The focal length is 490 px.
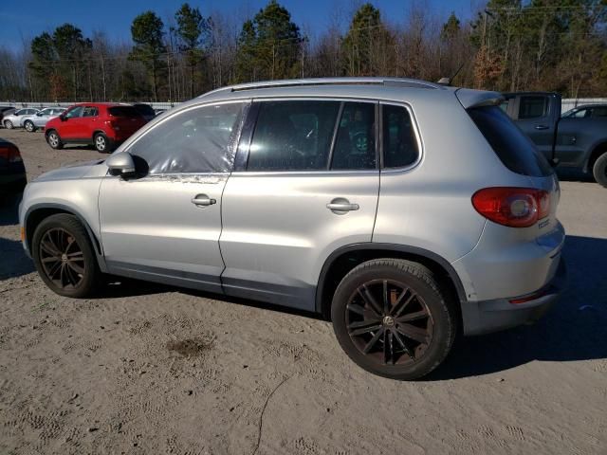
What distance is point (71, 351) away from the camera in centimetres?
347

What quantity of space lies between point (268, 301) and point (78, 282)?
195 centimetres

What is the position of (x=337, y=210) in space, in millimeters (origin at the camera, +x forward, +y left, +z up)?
(3041, -209, 103)

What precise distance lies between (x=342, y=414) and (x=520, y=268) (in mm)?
1291

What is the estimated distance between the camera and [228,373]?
319 centimetres

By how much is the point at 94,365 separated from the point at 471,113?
292 cm

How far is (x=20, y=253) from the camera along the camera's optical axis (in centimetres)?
570

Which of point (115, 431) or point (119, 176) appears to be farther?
point (119, 176)

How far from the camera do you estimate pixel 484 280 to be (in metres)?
2.76

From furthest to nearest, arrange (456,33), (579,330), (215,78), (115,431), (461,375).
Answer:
(215,78), (456,33), (579,330), (461,375), (115,431)

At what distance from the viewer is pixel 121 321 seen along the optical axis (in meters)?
3.93

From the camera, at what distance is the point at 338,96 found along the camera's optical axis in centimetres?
324

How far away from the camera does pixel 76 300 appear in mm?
4344

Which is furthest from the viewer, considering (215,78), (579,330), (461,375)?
(215,78)

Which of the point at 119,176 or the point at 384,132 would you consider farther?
the point at 119,176

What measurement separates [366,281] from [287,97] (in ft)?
4.55

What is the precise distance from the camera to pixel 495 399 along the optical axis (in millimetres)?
2889

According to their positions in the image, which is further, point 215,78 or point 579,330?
point 215,78

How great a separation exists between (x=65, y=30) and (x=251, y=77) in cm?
2923

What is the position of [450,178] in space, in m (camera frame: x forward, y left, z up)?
(2.81, -0.84, 0.28)

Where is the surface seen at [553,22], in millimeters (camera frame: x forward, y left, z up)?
(40250, -20503, 16846)

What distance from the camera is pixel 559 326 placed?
3.77m

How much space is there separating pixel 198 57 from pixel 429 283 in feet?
168
